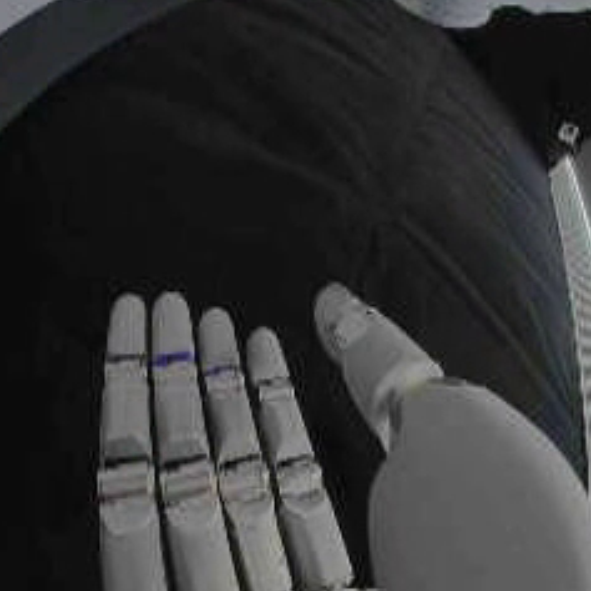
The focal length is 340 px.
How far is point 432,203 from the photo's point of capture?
110.9 cm

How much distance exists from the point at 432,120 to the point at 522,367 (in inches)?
35.73

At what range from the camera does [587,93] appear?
1.667 meters

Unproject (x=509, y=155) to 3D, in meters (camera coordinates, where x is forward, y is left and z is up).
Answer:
(1.697, -1.200, 0.726)

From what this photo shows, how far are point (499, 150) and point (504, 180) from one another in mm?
223

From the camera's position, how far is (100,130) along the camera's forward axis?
2.321 ft

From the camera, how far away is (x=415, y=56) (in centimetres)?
154.9

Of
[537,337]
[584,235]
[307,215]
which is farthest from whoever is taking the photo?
[584,235]

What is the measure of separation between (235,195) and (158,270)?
0.233 m

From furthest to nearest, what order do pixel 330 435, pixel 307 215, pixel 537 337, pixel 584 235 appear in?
1. pixel 584 235
2. pixel 537 337
3. pixel 307 215
4. pixel 330 435

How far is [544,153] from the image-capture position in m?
2.097

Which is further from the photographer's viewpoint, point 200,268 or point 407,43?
point 407,43

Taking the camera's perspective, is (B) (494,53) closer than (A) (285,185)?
No

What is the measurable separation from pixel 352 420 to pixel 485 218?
3.323 feet

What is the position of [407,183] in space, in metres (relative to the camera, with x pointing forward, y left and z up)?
(1.082, -0.360, 0.312)

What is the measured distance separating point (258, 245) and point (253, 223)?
0.158ft

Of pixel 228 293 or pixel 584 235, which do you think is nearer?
pixel 228 293

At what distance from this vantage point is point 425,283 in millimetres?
936

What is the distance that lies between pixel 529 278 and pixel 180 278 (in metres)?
1.411

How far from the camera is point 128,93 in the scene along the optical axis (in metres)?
0.776

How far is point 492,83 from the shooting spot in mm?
2062

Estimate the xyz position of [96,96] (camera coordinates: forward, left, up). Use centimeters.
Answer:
(73.9, 49.1, 40.9)

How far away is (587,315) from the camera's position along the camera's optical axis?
4.399 feet
